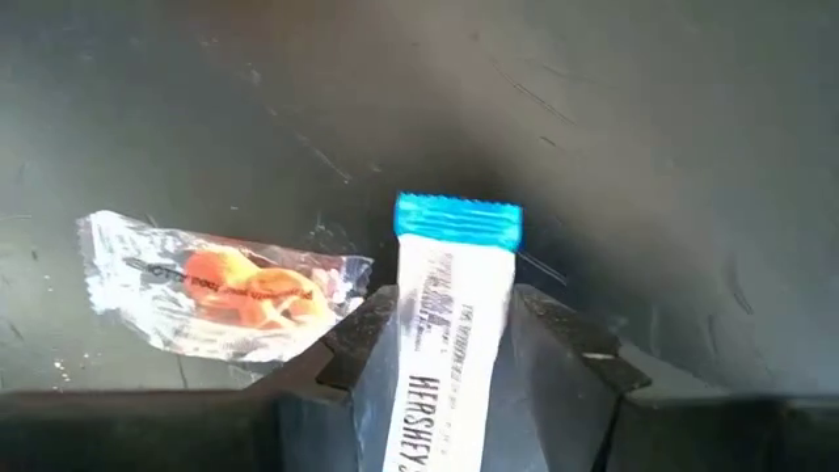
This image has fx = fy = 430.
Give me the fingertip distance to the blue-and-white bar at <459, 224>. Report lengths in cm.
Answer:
2.1cm.
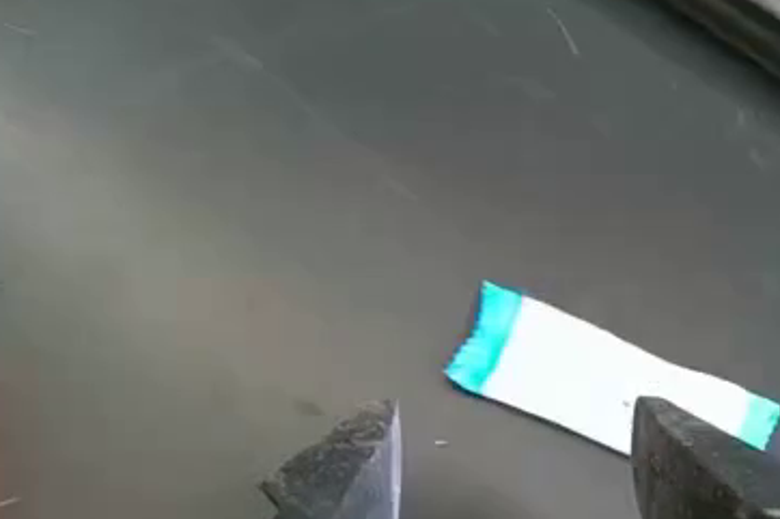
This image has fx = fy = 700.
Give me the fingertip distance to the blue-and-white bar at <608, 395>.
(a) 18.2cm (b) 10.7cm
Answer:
(b)
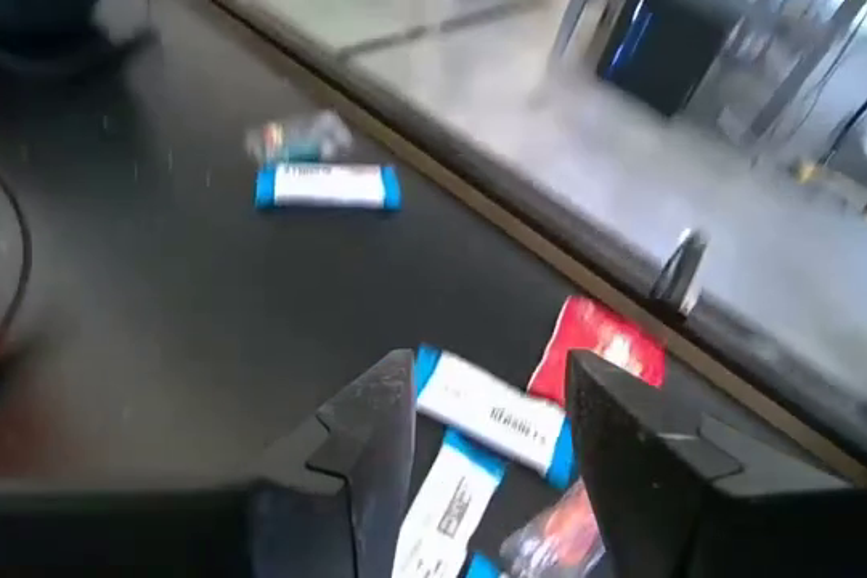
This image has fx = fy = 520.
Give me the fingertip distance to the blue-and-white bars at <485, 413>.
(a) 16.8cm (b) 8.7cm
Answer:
(a)
